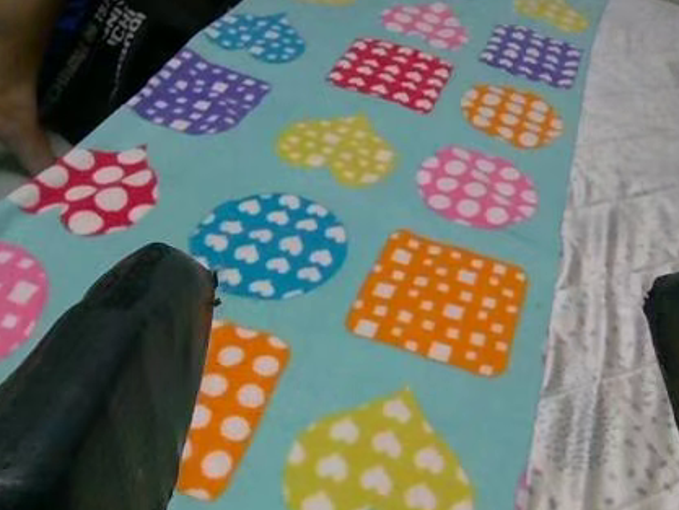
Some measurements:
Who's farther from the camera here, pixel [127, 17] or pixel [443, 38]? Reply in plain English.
Of the pair pixel [127, 17] and pixel [443, 38], the one farther out is pixel [127, 17].

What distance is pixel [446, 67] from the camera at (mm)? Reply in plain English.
From where the picture was taken, pixel [446, 67] is about 866 millimetres away.

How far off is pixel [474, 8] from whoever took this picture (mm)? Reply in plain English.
In camera coordinates, pixel [474, 8] has a depth of 998 millimetres.

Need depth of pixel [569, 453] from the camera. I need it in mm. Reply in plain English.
From where the picture was taken, pixel [569, 453] is about 479 millimetres away.

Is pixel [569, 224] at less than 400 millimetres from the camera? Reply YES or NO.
NO.

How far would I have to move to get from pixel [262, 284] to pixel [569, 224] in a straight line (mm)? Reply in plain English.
Measured point to point, pixel [262, 284] and pixel [569, 224] are 323 millimetres apart.

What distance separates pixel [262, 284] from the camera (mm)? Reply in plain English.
Pixel [262, 284] has a depth from the camera of 566 millimetres.

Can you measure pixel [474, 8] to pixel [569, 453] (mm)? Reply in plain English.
Measured point to point, pixel [474, 8] and pixel [569, 453] are 733 millimetres apart.

